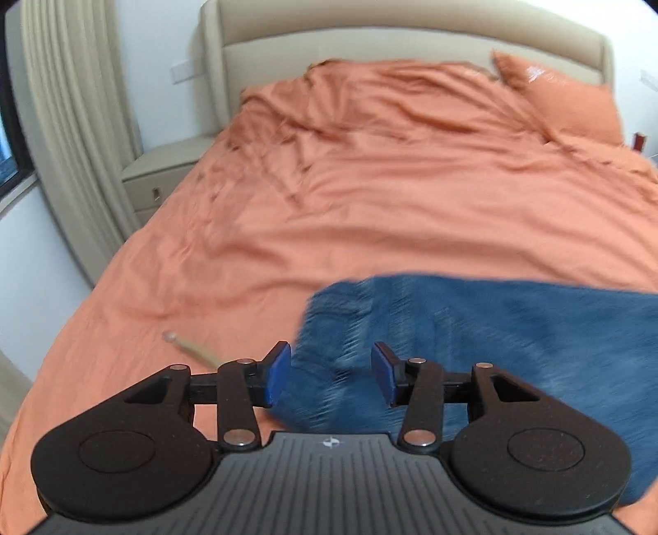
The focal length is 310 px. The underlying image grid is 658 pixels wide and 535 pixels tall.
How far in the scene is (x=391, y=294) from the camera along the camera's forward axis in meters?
0.303

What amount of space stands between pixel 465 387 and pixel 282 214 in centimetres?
41.5

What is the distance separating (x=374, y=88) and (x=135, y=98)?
3.771 feet

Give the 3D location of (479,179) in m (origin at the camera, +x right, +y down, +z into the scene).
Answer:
(0.300, -0.189, 0.548)

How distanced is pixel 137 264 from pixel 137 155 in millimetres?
1120

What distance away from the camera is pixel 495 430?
57 mm

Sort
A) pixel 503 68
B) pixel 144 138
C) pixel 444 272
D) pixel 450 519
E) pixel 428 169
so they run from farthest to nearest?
pixel 144 138 > pixel 503 68 > pixel 428 169 > pixel 444 272 > pixel 450 519

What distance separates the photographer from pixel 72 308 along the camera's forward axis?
87.8cm

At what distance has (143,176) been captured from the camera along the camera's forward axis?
1.012 meters

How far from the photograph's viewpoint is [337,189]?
535 mm

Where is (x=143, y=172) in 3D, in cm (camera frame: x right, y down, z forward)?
(-73.5, -39.8, 100.9)

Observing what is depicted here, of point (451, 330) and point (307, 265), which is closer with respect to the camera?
point (451, 330)

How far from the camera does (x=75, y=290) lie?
905mm

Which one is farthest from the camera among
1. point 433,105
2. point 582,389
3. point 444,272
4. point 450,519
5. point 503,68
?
point 503,68

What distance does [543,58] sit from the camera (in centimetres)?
85.8

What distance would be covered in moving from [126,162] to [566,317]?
1533 mm

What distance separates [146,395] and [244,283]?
11.09 inches

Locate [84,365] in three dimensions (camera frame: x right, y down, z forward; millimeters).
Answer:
(-285, 106, 261)

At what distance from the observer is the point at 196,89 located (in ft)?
3.619

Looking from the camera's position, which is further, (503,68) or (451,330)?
(503,68)

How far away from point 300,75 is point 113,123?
81.8 centimetres

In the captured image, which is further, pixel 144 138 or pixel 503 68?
pixel 144 138

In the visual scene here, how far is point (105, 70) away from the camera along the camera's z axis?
81.2 cm
